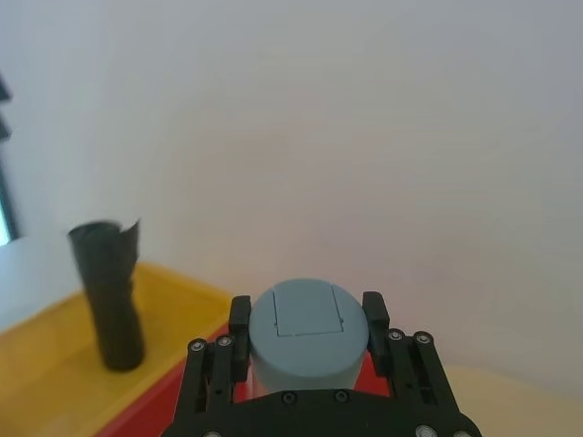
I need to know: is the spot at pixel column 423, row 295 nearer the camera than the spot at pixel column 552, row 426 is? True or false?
false
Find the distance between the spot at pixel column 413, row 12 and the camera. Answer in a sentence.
The distance between the lens and the spot at pixel column 413, row 12 is 12.4 inches.
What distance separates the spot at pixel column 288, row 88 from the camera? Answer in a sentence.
Relative to the camera, the spot at pixel column 288, row 88 sits at a depth of 15.3 inches.
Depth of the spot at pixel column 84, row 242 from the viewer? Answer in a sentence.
Seen from the camera, the spot at pixel column 84, row 242 lies at a depth of 13.3 inches.
